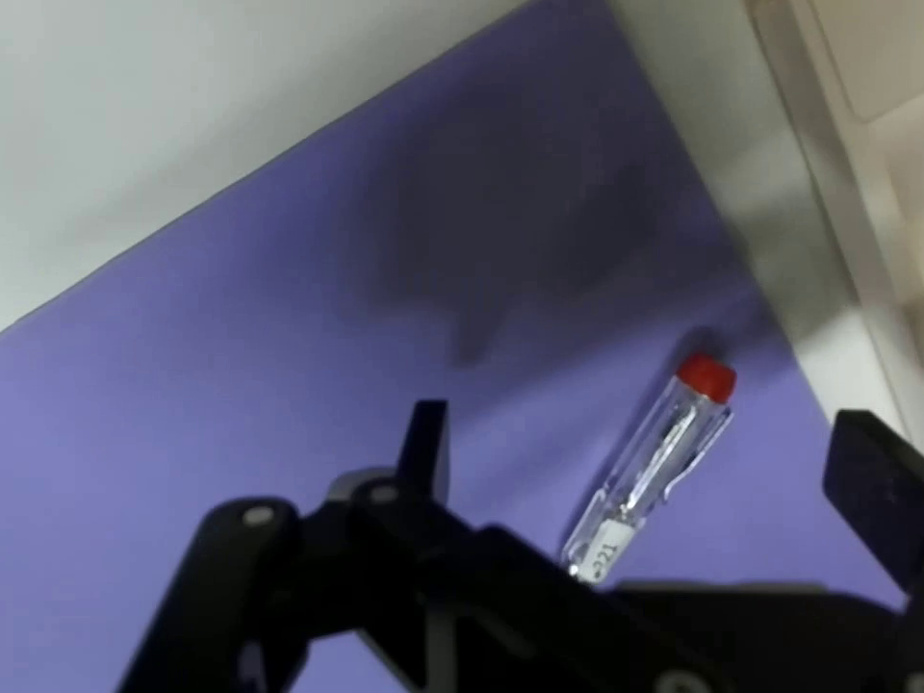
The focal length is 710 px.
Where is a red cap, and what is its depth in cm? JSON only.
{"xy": [705, 373], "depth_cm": 18.4}
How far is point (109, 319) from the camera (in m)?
0.18
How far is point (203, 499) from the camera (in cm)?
19.8
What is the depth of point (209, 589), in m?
0.09
